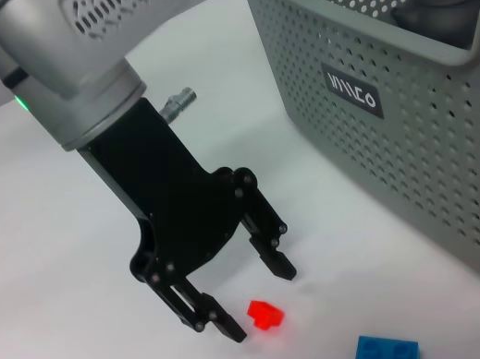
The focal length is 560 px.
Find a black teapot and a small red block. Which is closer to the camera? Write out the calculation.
Black teapot: at (448, 5), depth ≈ 46.8 cm
Small red block: at (264, 315), depth ≈ 34.7 cm
Comparison: 34.7 < 46.8
Closer to the camera: small red block
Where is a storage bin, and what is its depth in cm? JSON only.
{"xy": [420, 139], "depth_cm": 28.9}
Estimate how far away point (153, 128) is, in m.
0.28
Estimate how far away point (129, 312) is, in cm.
39.5
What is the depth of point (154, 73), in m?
0.66
